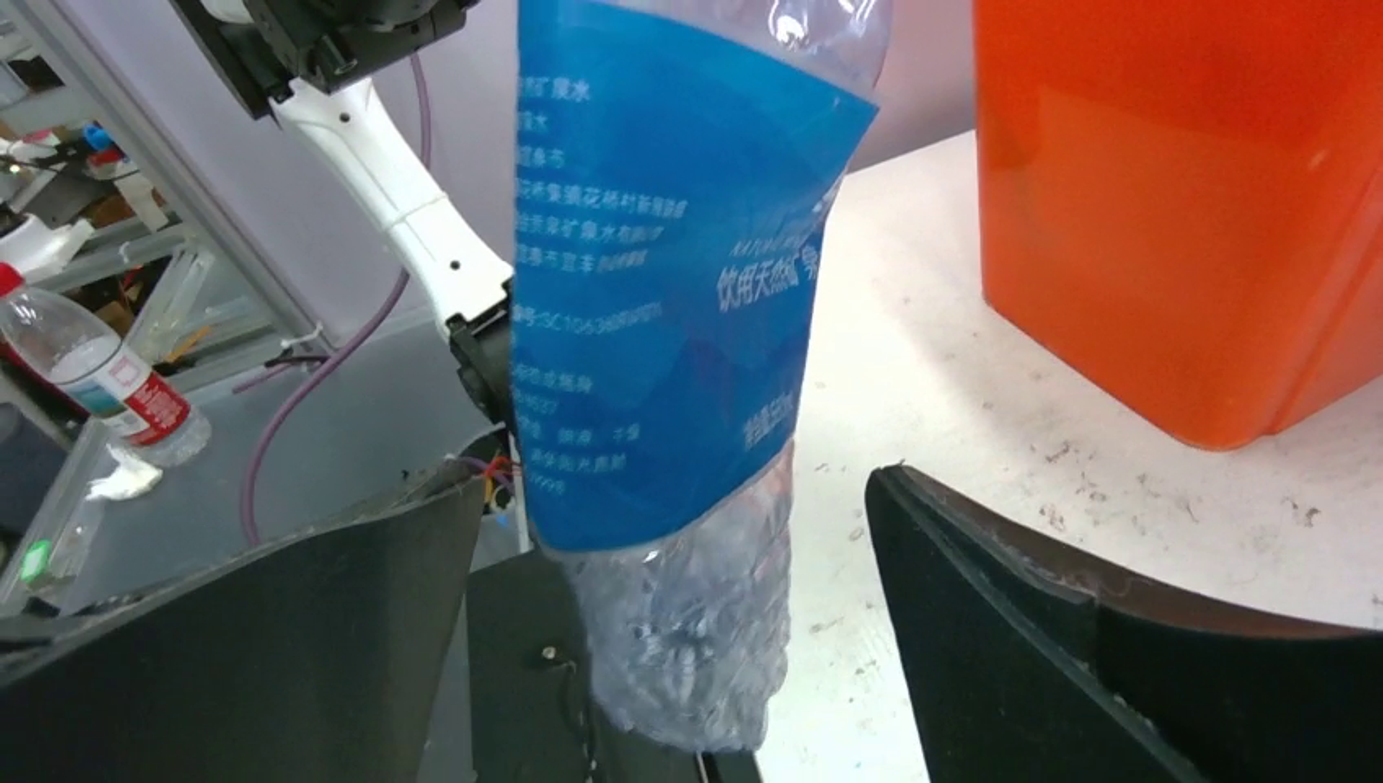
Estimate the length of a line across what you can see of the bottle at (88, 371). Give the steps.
Actual size ≈ 6.8 cm
Opposite edges: (69, 395), (118, 335)
Size in the image = sqrt((118 - 69)^2 + (395 - 335)^2) = 77 px
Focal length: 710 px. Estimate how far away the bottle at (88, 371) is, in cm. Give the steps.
Distance = focal length * actual size / size in the image = 710 * 6.8 / 77 = 62.7 cm
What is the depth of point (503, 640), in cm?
47.6
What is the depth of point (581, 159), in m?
0.07
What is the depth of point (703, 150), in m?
0.08
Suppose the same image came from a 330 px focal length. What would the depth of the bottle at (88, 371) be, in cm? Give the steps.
Distance = focal length * actual size / size in the image = 330 * 6.8 / 77 = 29.1 cm
